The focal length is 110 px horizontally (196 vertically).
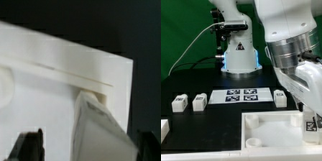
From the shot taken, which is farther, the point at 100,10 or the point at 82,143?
the point at 100,10

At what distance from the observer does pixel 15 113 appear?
0.15 m

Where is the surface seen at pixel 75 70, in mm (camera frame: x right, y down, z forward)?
(-7, -5, 128)

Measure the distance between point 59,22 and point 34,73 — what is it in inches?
2.03

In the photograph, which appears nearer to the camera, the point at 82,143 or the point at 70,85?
the point at 82,143

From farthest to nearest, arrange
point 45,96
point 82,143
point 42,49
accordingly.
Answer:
point 45,96 > point 42,49 > point 82,143

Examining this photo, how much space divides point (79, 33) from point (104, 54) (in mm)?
43

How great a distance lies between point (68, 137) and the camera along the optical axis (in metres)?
0.15

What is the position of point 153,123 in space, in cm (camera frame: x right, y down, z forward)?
(10.3, 3.5, 16.3)

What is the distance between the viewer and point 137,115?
161 millimetres

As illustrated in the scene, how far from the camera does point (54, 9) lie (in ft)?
0.50

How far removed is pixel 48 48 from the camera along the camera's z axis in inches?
4.96

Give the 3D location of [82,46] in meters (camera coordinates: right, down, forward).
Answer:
(0.001, -0.021, 0.127)

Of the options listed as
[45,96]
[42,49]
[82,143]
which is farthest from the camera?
[45,96]

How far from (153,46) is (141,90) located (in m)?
0.04

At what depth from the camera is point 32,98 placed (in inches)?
5.97

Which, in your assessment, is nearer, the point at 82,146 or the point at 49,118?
the point at 82,146

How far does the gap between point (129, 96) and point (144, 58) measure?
0.167 ft

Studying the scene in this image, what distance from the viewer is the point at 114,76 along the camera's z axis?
0.13m

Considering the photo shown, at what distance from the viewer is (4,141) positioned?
0.15 m

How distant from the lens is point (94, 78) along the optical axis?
130 mm

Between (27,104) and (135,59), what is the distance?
15.0 cm

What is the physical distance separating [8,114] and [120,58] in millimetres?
149
